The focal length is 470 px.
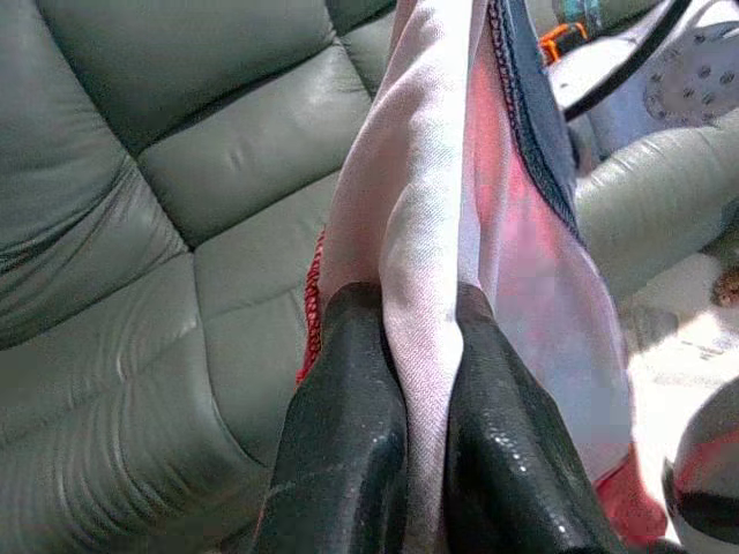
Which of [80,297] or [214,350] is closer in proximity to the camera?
[214,350]

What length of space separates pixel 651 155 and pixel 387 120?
31.36 inches

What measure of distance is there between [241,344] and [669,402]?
752mm

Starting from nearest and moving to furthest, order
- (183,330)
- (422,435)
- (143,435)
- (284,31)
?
(422,435), (143,435), (183,330), (284,31)

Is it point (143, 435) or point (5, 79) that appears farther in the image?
point (5, 79)

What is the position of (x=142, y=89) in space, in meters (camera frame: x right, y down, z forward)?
(-0.441, -0.354, 0.886)

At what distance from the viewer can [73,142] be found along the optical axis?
2.834ft

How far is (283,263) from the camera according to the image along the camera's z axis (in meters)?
0.803

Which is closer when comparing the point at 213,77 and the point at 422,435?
the point at 422,435

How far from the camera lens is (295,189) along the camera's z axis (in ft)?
3.170

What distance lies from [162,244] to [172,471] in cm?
47.9

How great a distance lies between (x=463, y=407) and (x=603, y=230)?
29.53 inches

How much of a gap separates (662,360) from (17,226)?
1.221 m

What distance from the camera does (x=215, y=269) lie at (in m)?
0.859

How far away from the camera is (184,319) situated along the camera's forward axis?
78.1cm

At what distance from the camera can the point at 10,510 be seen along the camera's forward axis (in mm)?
588

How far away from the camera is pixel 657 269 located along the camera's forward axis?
865 mm

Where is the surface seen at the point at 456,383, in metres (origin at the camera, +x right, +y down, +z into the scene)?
(0.011, 0.014, 0.062)

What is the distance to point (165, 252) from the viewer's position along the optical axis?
3.059 ft

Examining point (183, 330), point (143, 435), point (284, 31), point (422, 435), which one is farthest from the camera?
point (284, 31)

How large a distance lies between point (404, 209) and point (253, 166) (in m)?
0.924

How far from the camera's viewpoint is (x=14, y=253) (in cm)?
84.3

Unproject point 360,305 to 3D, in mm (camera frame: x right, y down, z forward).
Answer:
(-2, 5, 75)
